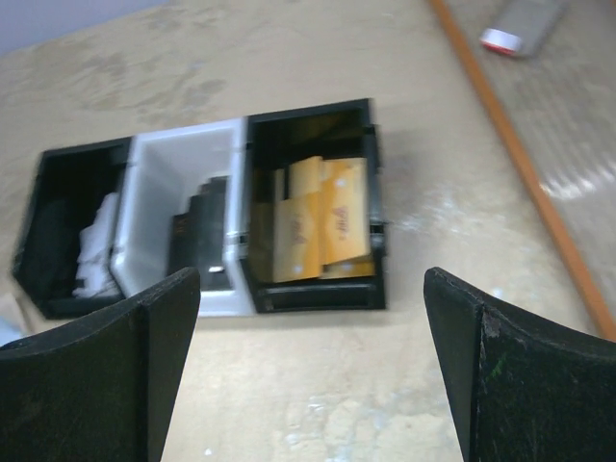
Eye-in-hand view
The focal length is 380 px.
- How far apart, point to point, are point (337, 155) and point (301, 414) (mm)? Just the number.
= 253
- Tell me if point (386, 115) is farther away than point (301, 414). Reply YES or NO.
= YES
- depth of point (539, 57)
Give it in mm. Just the number.
= 390
- From the camera's point of view, which is nearer: point (372, 252) or point (162, 289)?
= point (162, 289)
